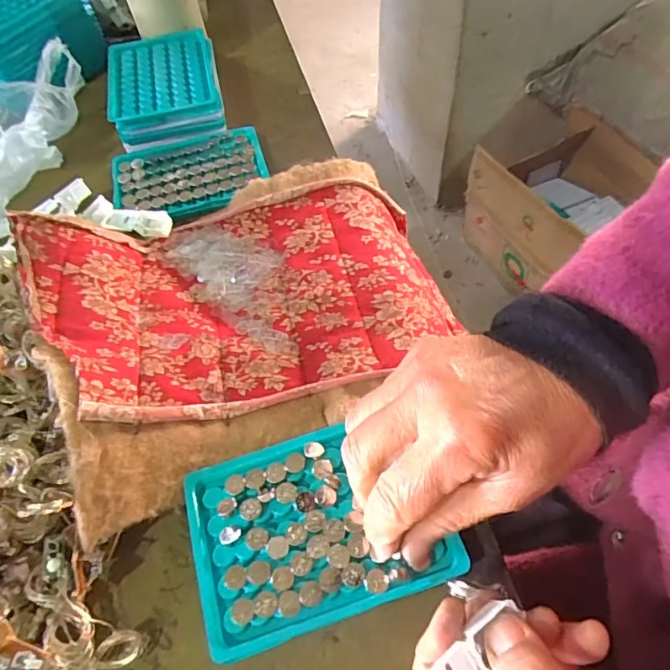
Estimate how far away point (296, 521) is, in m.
0.270
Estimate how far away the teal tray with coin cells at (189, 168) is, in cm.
45.2
